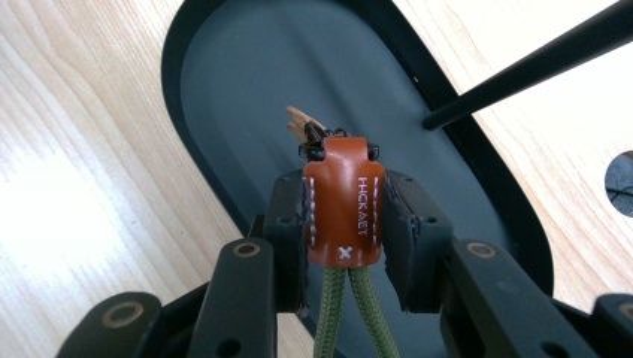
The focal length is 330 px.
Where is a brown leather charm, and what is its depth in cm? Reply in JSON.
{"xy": [344, 178], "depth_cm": 8.0}
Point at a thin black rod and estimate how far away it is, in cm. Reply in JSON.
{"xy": [605, 33], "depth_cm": 9.4}
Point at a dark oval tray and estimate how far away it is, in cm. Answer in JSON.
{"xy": [330, 57], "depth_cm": 22.3}
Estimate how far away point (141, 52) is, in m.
0.215
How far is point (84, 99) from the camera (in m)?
0.211
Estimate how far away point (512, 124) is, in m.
0.229
